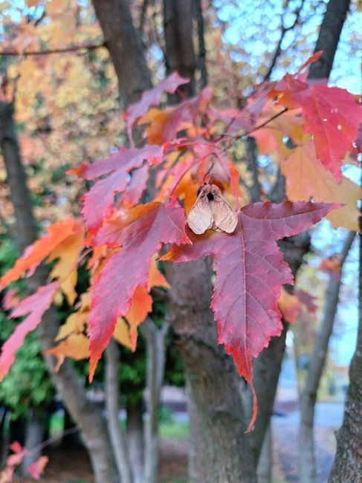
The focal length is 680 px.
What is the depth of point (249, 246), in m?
0.26
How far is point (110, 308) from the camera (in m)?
0.26
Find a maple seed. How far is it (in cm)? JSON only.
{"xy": [211, 212], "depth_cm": 27.1}
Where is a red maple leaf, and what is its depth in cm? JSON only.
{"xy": [250, 275], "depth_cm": 25.5}
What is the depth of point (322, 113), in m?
0.29
